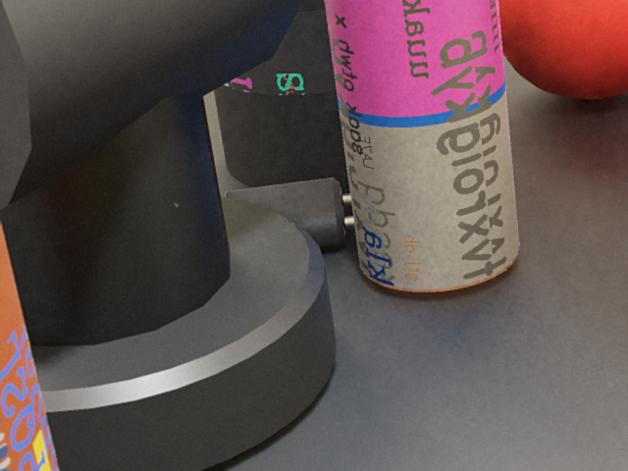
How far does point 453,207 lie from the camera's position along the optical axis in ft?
1.703

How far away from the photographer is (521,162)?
0.623 metres

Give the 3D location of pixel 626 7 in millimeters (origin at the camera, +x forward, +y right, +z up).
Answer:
(625, 117, 85)

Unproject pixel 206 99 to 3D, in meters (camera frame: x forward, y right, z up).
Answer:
(0.727, -0.047, 0.059)

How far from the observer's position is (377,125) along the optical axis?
0.511 m

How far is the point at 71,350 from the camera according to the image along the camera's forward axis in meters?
0.462

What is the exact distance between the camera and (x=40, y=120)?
40.2 centimetres

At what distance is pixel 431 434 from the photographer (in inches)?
18.31

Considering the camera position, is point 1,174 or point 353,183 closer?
point 1,174

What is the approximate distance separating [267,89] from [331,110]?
0.024 meters

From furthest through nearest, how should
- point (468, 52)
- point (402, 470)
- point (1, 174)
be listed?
1. point (468, 52)
2. point (402, 470)
3. point (1, 174)

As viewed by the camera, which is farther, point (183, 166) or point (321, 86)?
point (321, 86)

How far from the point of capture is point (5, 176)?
0.414m

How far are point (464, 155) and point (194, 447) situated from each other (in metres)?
0.128

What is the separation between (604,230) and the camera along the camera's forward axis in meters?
0.564

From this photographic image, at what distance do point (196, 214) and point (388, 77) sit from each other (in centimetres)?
7.6

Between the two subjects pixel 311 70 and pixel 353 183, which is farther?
pixel 311 70

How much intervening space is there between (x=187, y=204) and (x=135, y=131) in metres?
0.029

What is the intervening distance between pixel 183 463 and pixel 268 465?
0.95 inches

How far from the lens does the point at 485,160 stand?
0.518 m

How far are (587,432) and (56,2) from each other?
0.601 ft

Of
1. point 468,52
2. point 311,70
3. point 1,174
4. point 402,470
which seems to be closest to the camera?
point 1,174

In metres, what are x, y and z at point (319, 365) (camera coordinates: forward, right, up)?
(0.484, 0.002, -0.038)
